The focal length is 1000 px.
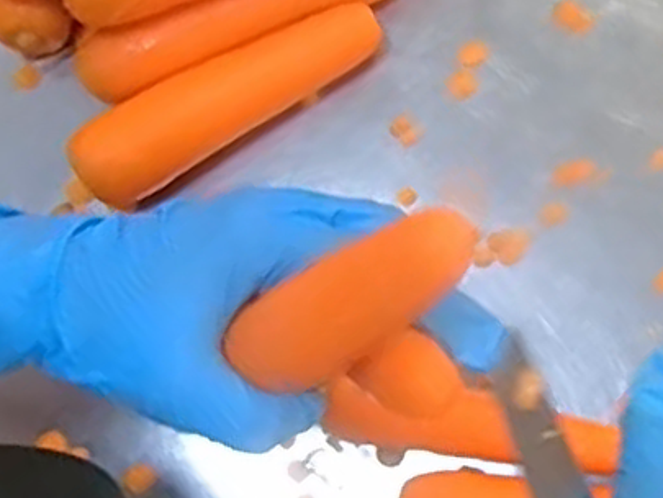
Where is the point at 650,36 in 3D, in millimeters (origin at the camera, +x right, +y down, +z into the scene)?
(184, -123, 554)

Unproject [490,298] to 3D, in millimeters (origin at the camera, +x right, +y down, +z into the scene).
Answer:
(86, 27, 532)

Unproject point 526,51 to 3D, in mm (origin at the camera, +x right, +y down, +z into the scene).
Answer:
(112, -114, 563)

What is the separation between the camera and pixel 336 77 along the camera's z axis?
561mm

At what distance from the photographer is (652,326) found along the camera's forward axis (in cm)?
51.6

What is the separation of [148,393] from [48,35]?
318mm

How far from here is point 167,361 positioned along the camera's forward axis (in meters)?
0.32

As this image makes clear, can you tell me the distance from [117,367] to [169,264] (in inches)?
1.39

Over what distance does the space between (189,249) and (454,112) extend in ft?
0.89

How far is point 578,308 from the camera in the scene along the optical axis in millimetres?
525

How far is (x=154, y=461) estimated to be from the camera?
0.54m

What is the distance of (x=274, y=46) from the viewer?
550 millimetres

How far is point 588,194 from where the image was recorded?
1.762 feet

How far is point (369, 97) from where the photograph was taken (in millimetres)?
563

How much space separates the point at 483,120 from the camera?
55.7 centimetres

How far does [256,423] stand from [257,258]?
54 millimetres
